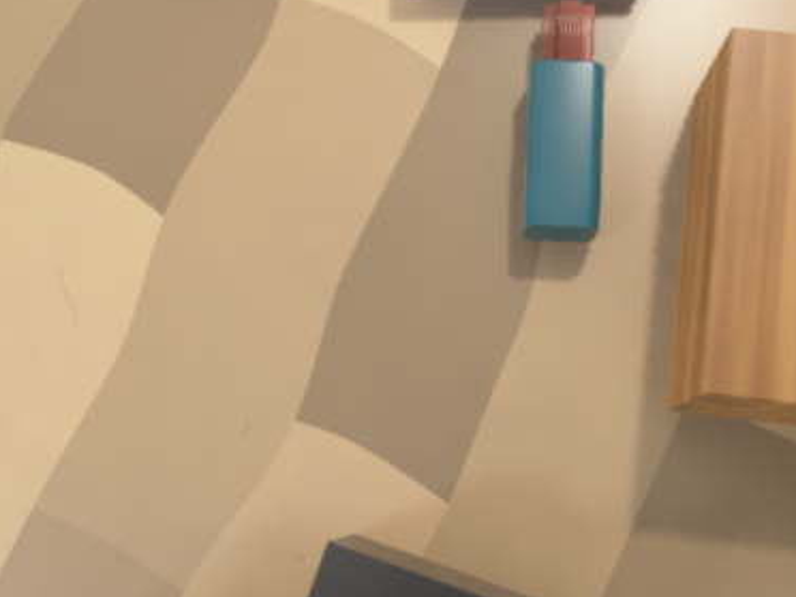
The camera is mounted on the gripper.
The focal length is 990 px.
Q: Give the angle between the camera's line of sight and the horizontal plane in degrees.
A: 78°.
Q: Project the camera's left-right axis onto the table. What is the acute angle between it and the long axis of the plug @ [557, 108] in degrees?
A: 87°.
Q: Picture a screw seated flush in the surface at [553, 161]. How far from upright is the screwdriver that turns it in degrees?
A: 0°.
